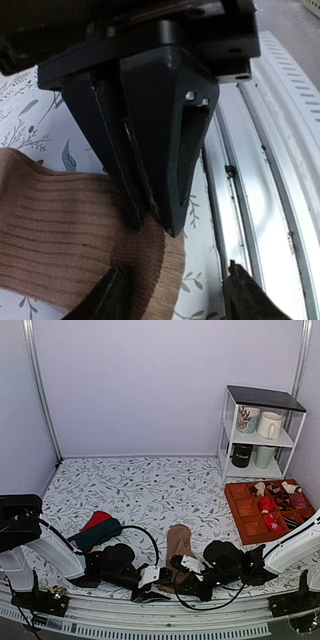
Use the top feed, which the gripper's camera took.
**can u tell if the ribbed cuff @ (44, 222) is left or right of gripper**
The ribbed cuff @ (44, 222)? left.

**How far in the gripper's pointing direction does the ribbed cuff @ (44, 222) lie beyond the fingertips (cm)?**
The ribbed cuff @ (44, 222) is 2.5cm ahead.

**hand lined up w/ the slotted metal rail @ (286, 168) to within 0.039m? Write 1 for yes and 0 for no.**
0

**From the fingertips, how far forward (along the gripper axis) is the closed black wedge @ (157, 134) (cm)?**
Roughly 1.1cm ahead of the tips.

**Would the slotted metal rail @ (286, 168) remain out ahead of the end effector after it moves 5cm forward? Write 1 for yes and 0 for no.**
1

